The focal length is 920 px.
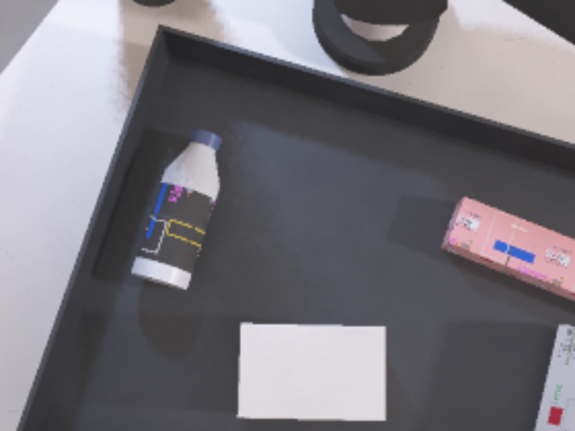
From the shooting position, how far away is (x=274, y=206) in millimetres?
916

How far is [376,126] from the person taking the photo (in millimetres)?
931

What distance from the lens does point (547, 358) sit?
894 mm

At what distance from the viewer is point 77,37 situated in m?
0.946

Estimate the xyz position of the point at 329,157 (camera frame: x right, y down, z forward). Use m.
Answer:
(0.042, -0.059, 0.925)

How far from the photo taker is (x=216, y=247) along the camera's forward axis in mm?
909

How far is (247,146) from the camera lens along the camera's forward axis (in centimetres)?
92.6

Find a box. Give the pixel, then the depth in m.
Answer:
(311, 372), 0.800 m

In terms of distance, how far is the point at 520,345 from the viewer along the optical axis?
89.6cm

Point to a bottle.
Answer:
(181, 214)

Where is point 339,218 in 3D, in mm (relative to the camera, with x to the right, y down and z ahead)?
(52, 3, 915)

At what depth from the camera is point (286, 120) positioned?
0.931 meters
